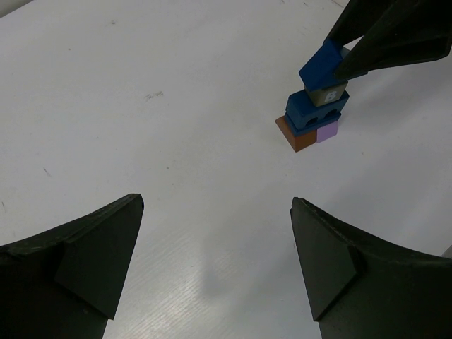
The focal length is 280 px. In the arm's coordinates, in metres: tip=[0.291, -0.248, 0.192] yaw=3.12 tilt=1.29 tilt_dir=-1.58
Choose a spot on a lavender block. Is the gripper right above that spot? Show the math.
Lavender block: at (326, 131)
Spot straight below the gripper: (227, 250)
Error right in the picture ~ 0.123 m
Error up in the picture ~ 0.140 m
Picture right, in the arm's axes = (cos(yaw), sin(yaw)) = (cos(3.12), sin(3.12)) = (-1.000, 0.022)
Picture up, in the arm's axes = (-sin(yaw), cos(yaw)) = (-0.022, -1.000)
Move = error right * picture right + error up * picture up = 0.123 * (-1.000, 0.022) + 0.140 * (-0.022, -1.000) = (-0.126, -0.137) m
Target = tip + move = (0.291, -0.248) + (-0.126, -0.137) = (0.165, -0.385) m
Length of the move = sqrt((-0.126)**2 + (-0.137)**2) = 0.186 m
Lined up (within 0.02 m)? 0.186 >= 0.02, so no
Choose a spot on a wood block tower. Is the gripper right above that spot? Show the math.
Wood block tower: at (314, 116)
Spot straight below the gripper: (227, 250)
Error right in the picture ~ 0.097 m
Error up in the picture ~ 0.133 m
Picture right, in the arm's axes = (cos(yaw), sin(yaw)) = (cos(3.12), sin(3.12)) = (-1.000, 0.022)
Picture up, in the arm's axes = (-sin(yaw), cos(yaw)) = (-0.022, -1.000)
Move = error right * picture right + error up * picture up = 0.097 * (-1.000, 0.022) + 0.133 * (-0.022, -1.000) = (-0.100, -0.131) m
Target = tip + move = (0.291, -0.248) + (-0.100, -0.131) = (0.191, -0.379) m
Length of the move = sqrt((-0.100)**2 + (-0.131)**2) = 0.165 m
Lined up (within 0.02 m)? 0.165 >= 0.02, so no
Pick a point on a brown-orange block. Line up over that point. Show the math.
Brown-orange block: at (304, 141)
Spot straight below the gripper: (227, 250)
Error right in the picture ~ 0.095 m
Error up in the picture ~ 0.128 m
Picture right, in the arm's axes = (cos(yaw), sin(yaw)) = (cos(3.12), sin(3.12)) = (-1.000, 0.022)
Picture up, in the arm's axes = (-sin(yaw), cos(yaw)) = (-0.022, -1.000)
Move = error right * picture right + error up * picture up = 0.095 * (-1.000, 0.022) + 0.128 * (-0.022, -1.000) = (-0.098, -0.126) m
Target = tip + move = (0.291, -0.248) + (-0.098, -0.126) = (0.193, -0.374) m
Length of the move = sqrt((-0.098)**2 + (-0.126)**2) = 0.160 m
Lined up already (within 0.02 m)? 0.160 >= 0.02, so no
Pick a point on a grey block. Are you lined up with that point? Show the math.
Grey block: at (326, 92)
Spot straight below the gripper: (227, 250)
Error right in the picture ~ 0.101 m
Error up in the picture ~ 0.137 m
Picture right, in the arm's axes = (cos(yaw), sin(yaw)) = (cos(3.12), sin(3.12)) = (-1.000, 0.022)
Picture up, in the arm's axes = (-sin(yaw), cos(yaw)) = (-0.022, -1.000)
Move = error right * picture right + error up * picture up = 0.101 * (-1.000, 0.022) + 0.137 * (-0.022, -1.000) = (-0.104, -0.135) m
Target = tip + move = (0.291, -0.248) + (-0.104, -0.135) = (0.187, -0.383) m
Length of the move = sqrt((-0.104)**2 + (-0.135)**2) = 0.170 m
Lined up (within 0.02 m)? 0.170 >= 0.02, so no
